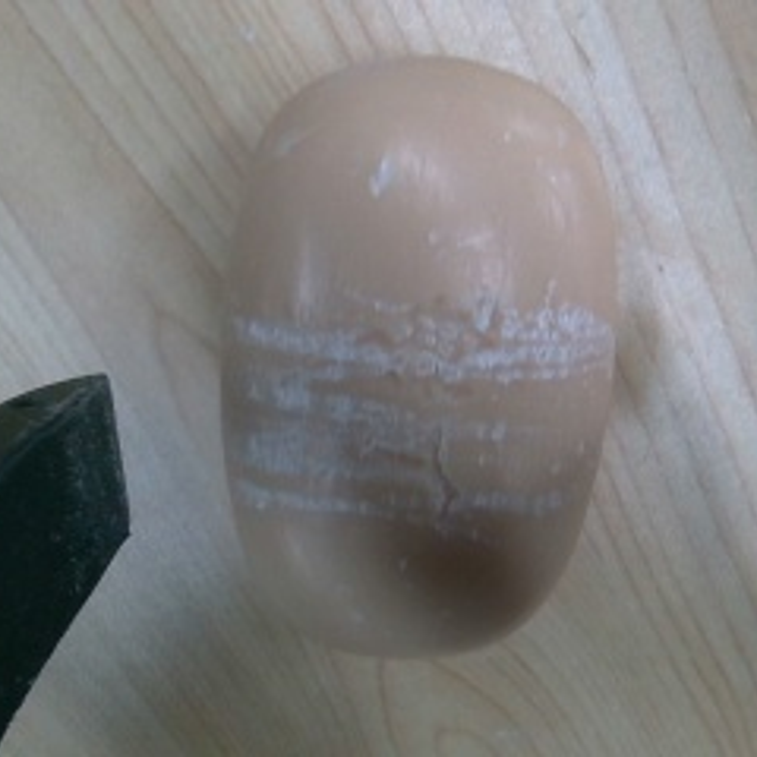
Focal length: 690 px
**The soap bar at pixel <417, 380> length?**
I'd say 3.1in.

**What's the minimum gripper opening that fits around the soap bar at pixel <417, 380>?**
Somewhere near 2.2in.

